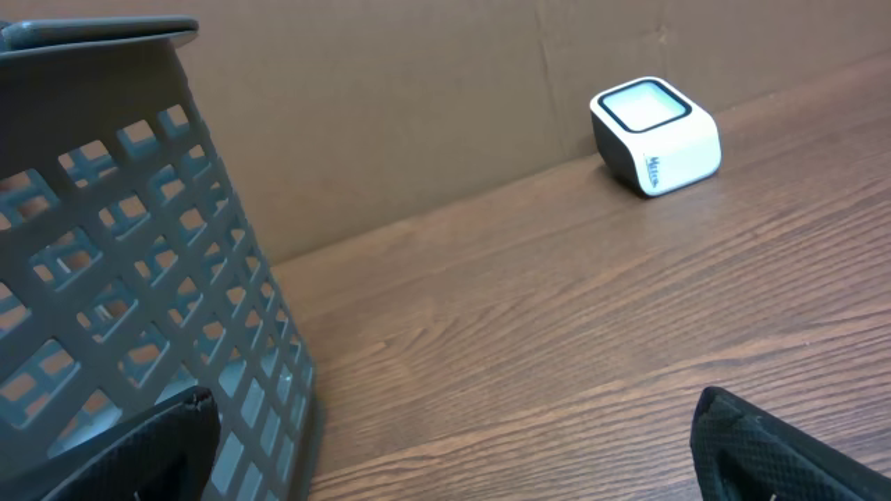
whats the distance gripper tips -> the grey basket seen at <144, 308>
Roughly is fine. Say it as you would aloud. fourteen centimetres
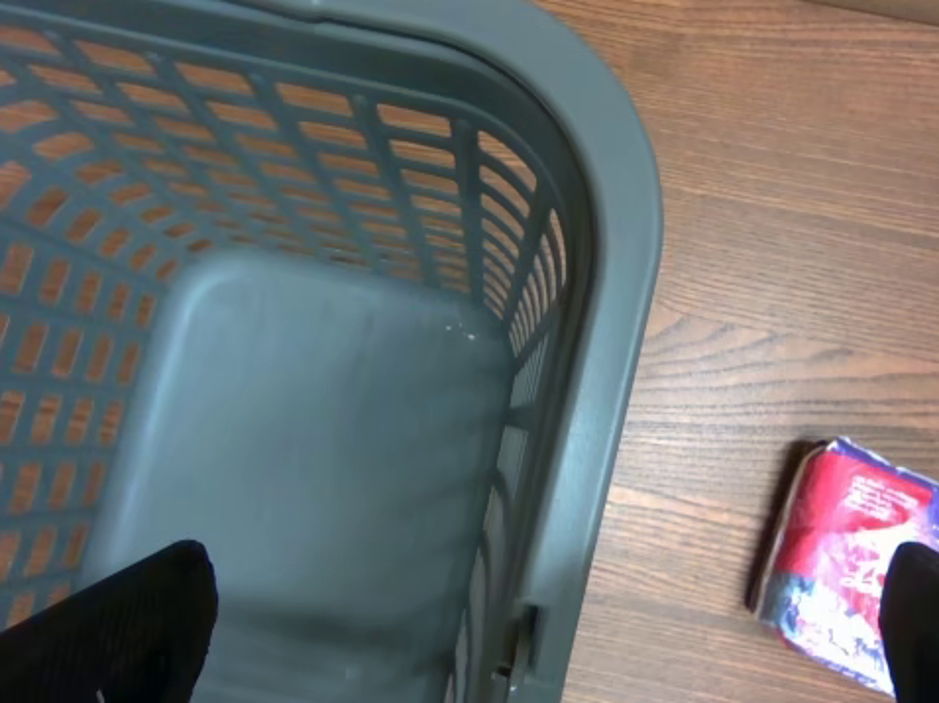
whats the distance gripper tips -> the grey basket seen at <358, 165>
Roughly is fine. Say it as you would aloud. twenty-one centimetres
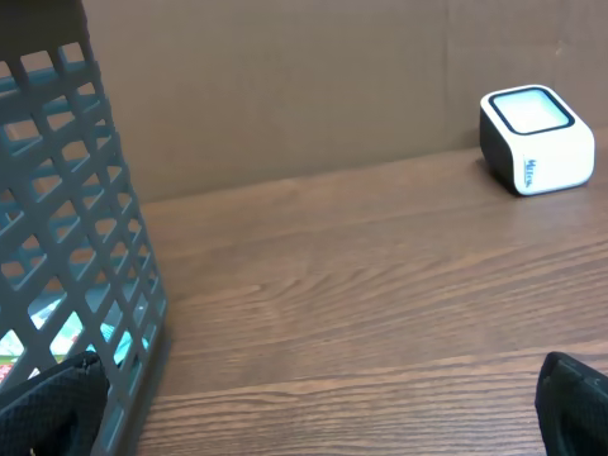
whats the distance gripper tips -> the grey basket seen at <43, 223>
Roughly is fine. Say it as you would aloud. sixteen centimetres
